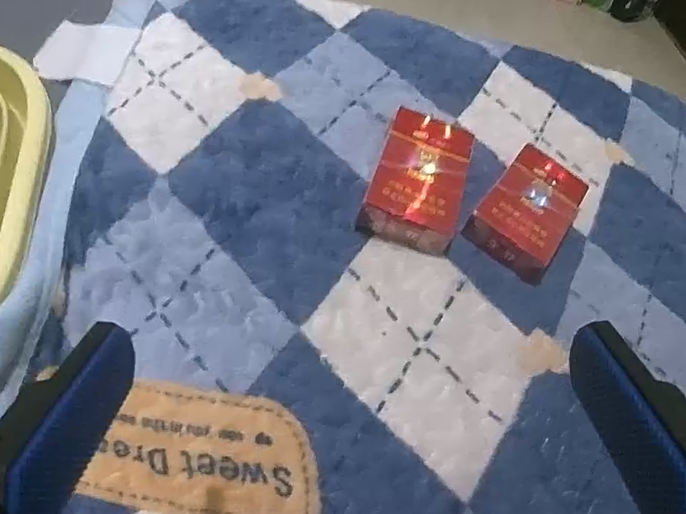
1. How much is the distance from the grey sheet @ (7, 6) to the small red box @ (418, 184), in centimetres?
My estimate is 37.0 cm.
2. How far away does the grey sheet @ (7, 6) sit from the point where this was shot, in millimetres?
Depth: 352 mm.
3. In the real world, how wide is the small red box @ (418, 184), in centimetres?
My estimate is 5.2 cm.
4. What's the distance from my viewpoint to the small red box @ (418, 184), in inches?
11.5 in.
